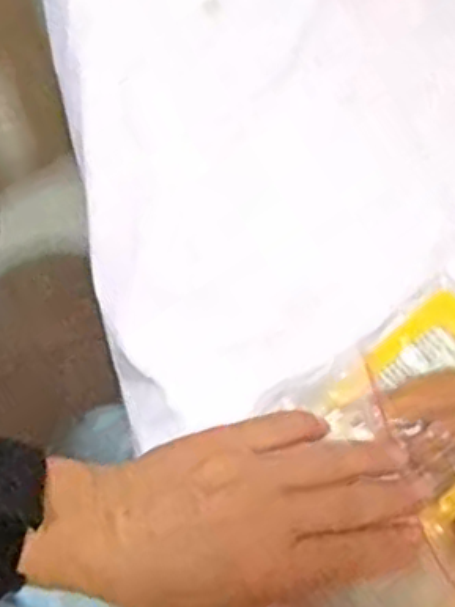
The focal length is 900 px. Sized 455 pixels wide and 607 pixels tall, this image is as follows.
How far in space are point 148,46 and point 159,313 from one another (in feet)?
0.54

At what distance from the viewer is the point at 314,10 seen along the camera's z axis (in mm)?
514

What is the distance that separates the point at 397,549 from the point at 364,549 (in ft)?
0.06

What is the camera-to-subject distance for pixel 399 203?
1.646ft

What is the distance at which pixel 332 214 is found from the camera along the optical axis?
498mm

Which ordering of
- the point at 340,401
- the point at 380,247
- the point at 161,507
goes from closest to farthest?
the point at 161,507 → the point at 340,401 → the point at 380,247

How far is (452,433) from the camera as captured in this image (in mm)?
443

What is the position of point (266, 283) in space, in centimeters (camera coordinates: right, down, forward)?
(2.1, -1.1, 48.9)

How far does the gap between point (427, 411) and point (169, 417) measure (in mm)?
129

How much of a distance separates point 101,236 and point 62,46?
0.13 meters

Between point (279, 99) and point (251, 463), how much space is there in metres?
0.22

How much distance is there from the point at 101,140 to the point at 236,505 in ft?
0.82

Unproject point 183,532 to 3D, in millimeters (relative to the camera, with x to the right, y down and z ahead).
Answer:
(-19, 97, 397)

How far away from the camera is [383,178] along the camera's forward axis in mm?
505

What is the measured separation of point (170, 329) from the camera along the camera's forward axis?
49.8 centimetres

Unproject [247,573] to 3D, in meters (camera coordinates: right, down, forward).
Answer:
(0.008, 0.113, 0.397)

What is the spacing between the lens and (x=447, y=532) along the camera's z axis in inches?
16.88

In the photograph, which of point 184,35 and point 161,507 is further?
point 184,35

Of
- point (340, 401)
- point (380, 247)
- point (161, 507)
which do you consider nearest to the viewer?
point (161, 507)

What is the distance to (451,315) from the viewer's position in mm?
467

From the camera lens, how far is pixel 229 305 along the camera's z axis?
491mm

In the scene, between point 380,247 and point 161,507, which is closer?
point 161,507
